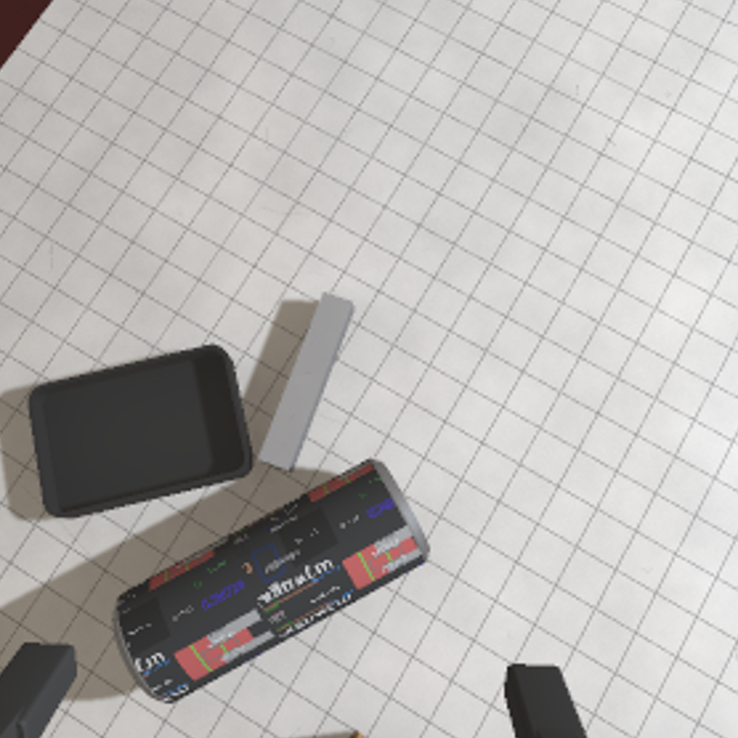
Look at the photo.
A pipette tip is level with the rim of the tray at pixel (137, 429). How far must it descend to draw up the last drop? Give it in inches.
0.5 inches
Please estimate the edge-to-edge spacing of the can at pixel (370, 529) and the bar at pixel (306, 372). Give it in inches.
0.6 inches
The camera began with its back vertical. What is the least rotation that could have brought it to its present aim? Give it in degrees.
76 degrees
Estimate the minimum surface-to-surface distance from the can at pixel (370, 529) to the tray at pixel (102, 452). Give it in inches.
1.0 inches
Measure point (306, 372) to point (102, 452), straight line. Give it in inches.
4.3 inches
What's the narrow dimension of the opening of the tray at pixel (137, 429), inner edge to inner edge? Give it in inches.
2.5 inches
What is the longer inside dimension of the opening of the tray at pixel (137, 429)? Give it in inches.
3.8 inches
